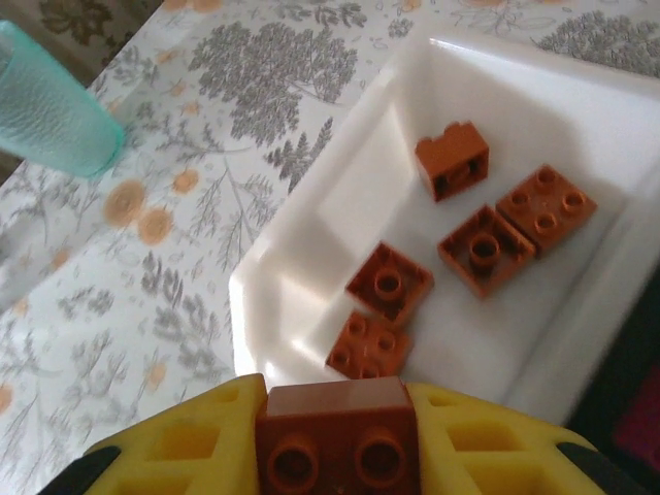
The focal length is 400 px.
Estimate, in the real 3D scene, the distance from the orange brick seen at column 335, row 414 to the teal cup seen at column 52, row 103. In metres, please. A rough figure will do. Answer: 0.30 metres
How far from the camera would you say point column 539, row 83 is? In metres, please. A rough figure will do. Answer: 0.15 metres
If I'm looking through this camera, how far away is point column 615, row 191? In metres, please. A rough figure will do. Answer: 0.18 metres
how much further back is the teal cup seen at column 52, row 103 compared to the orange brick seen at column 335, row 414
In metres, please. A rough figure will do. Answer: 0.20 metres
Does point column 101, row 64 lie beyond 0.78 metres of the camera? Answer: no
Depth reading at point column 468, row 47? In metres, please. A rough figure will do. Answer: 0.16 metres
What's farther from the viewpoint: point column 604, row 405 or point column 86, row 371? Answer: point column 86, row 371
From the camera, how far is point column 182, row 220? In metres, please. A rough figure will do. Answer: 0.28 metres
